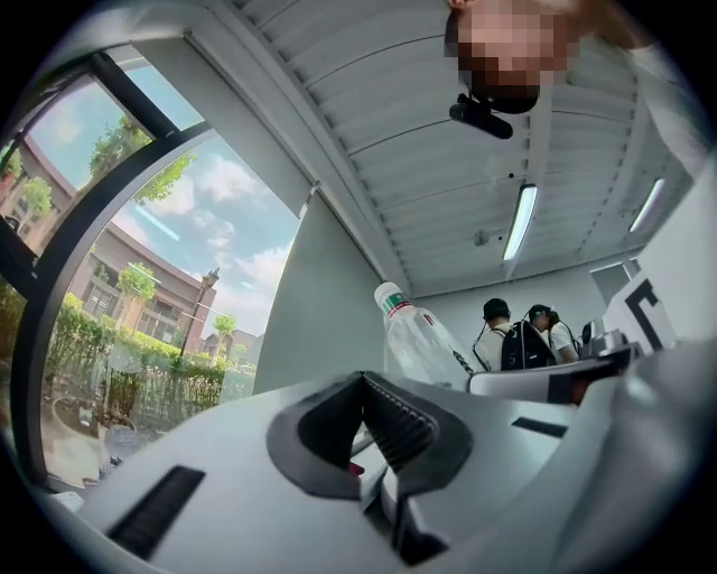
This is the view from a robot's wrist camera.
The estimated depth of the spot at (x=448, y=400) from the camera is 6.3 centimetres.
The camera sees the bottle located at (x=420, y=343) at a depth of 17.6 centimetres.
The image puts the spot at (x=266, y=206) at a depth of 86.1 centimetres.
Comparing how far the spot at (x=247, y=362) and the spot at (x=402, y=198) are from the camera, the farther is the spot at (x=402, y=198).
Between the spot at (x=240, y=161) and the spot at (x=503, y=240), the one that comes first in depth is the spot at (x=240, y=161).
